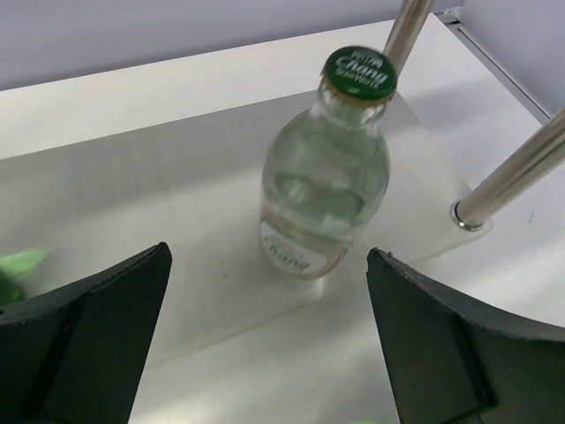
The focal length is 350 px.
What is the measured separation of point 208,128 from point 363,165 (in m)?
0.199

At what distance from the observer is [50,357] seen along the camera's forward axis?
7.5 cm

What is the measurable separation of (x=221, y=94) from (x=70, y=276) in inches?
10.77

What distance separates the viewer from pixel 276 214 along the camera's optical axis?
0.182 metres

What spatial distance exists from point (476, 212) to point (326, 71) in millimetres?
211

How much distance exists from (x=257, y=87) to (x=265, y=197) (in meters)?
0.294

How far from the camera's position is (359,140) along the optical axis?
146 mm

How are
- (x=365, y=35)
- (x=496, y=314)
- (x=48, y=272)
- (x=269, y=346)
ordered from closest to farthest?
(x=496, y=314) → (x=48, y=272) → (x=269, y=346) → (x=365, y=35)

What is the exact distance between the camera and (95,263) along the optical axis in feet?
0.806

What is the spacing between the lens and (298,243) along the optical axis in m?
0.190

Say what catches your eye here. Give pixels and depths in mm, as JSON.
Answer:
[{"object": "Chang bottle", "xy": [327, 185], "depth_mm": 160}]

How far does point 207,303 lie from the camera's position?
24.1 cm

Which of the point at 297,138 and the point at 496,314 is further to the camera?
the point at 297,138

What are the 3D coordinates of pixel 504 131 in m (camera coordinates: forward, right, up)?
(0.448, 0.293, 0.109)

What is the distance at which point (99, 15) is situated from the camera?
37.7 centimetres

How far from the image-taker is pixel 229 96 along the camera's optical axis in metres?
0.422

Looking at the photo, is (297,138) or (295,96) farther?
(295,96)

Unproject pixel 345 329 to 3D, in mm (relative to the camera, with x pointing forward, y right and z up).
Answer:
(305, 57, -102)
